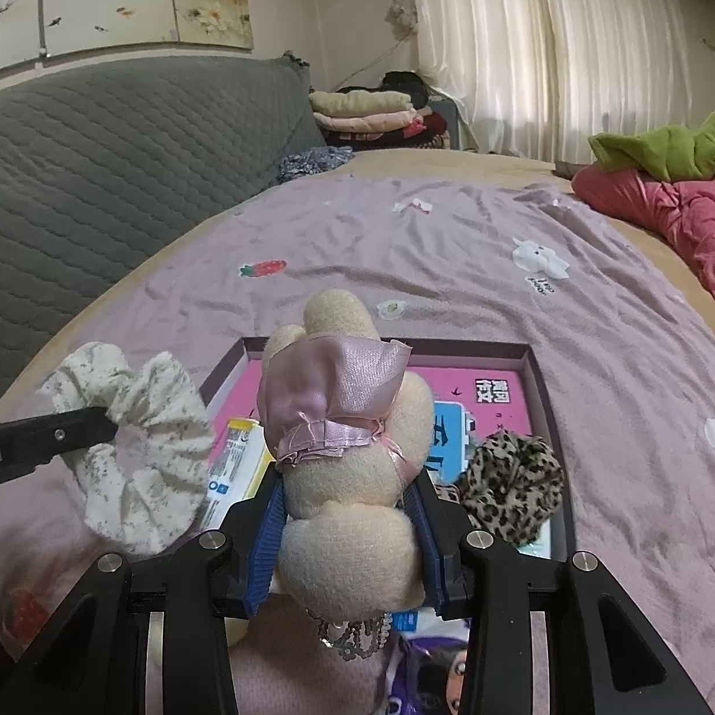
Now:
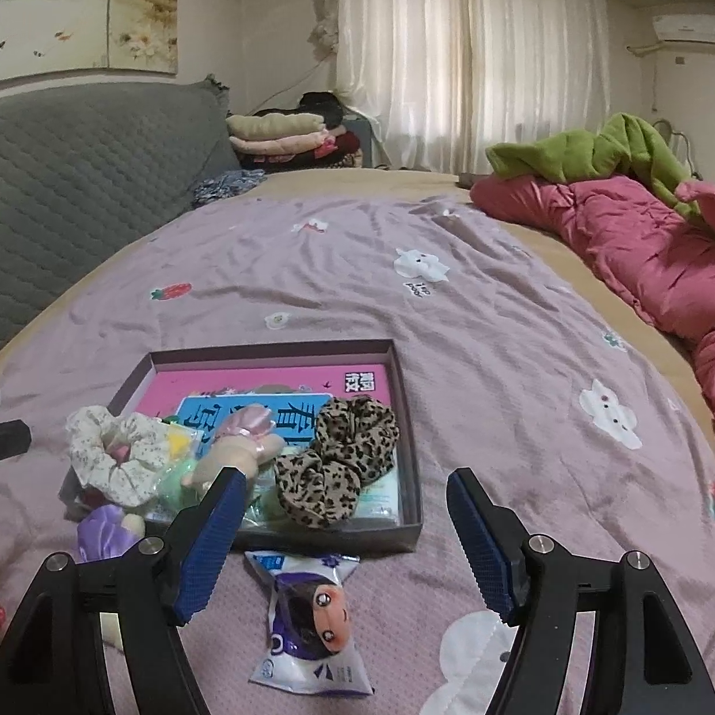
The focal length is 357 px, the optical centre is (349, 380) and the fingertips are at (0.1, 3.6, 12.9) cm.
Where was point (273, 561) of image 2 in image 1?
[405, 619]
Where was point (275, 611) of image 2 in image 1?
[396, 672]
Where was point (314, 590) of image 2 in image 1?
[453, 657]
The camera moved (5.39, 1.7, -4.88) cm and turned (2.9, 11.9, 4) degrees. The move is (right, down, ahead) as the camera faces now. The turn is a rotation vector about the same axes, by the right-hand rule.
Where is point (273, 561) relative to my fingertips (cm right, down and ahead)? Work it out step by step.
Same point in image 1: (405, 619)
Lens distortion: too large to triangulate
Depth ≈ 20.2 cm
Right of the camera ≈ -4.9 cm
Down from the camera ≈ 11.5 cm
Offset = (right, down, depth) − fingertips = (-4.9, 11.5, 20.2) − (0.1, 3.6, 12.9) = (-5.0, 7.9, 7.3) cm
Between the fingers? no
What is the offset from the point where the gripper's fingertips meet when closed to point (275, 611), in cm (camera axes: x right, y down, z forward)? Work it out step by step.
Same point in image 1: (396, 672)
Lens distortion: too large to triangulate
Depth ≈ 18.5 cm
Right of the camera ≈ -4.6 cm
Down from the camera ≈ 14.5 cm
Offset = (right, down, depth) − fingertips = (-4.6, 14.5, 18.5) − (0.1, 3.6, 12.9) = (-4.7, 10.9, 5.6) cm
Between the fingers? no
